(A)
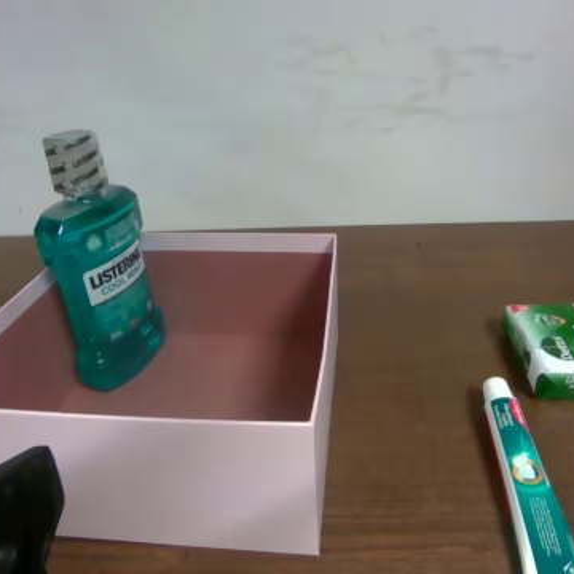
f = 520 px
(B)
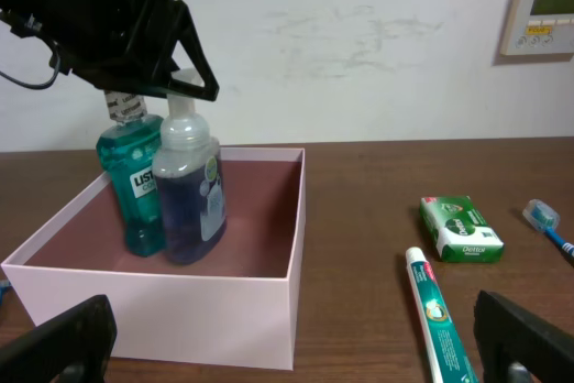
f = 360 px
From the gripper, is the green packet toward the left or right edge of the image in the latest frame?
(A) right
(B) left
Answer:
(A) right
